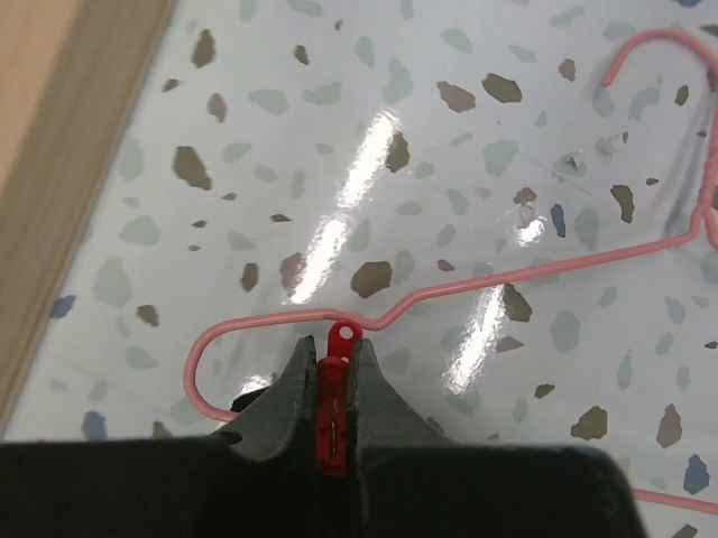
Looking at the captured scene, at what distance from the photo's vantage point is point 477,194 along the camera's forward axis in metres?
0.213

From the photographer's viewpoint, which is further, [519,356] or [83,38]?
[519,356]

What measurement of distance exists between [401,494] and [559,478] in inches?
0.46

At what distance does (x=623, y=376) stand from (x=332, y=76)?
20.4 centimetres

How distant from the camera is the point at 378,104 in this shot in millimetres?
213

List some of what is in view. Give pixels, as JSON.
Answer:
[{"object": "red clip", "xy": [332, 392]}]

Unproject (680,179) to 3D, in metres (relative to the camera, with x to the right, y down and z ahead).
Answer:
(0.155, -0.046, 0.214)

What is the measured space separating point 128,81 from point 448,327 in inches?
7.44

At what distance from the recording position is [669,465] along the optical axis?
0.211 metres

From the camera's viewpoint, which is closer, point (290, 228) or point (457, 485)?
point (457, 485)

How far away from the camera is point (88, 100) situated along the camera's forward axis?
18.2cm

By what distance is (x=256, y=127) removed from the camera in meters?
0.212

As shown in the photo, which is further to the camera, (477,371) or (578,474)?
(477,371)

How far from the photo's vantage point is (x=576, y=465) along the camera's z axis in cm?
3.2

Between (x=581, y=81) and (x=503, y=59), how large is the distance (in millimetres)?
40

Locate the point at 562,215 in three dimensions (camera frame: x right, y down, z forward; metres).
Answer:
(0.096, -0.028, 0.213)

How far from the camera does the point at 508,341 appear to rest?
0.211 m

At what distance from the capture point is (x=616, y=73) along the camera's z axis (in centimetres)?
21.4
